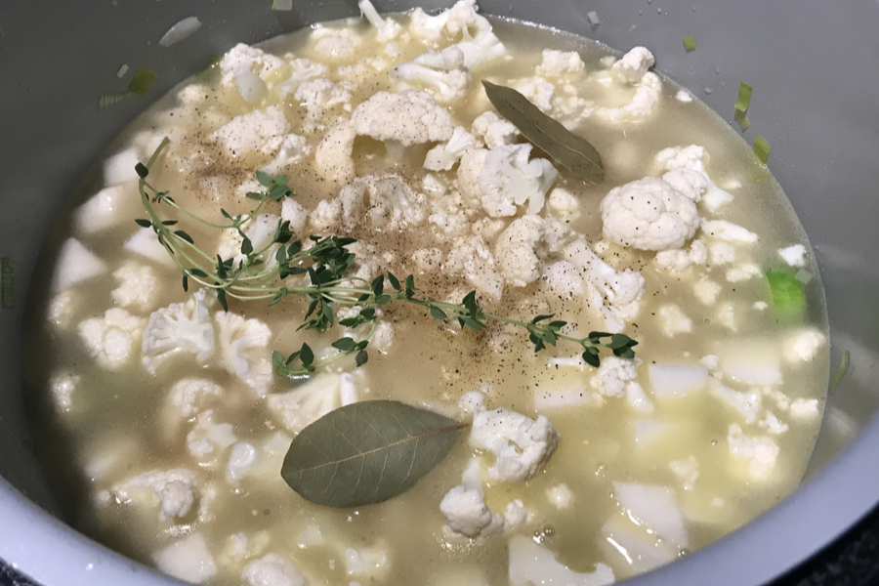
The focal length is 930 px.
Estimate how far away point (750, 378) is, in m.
0.28
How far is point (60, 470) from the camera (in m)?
0.26
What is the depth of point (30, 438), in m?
0.27
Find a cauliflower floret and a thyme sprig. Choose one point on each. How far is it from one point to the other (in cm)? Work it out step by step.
Cauliflower floret: pixel (402, 118), depth ≈ 30.8 cm
Thyme sprig: pixel (323, 282), depth ≈ 26.7 cm
Gap in the image plane ≈ 5.9 cm
Depth gap = 30.8 − 26.7 = 4.1 cm
Straight-line distance = √(gap in the image plane² + depth gap²) = √(5.9² + 4.1²) = 7.2 cm
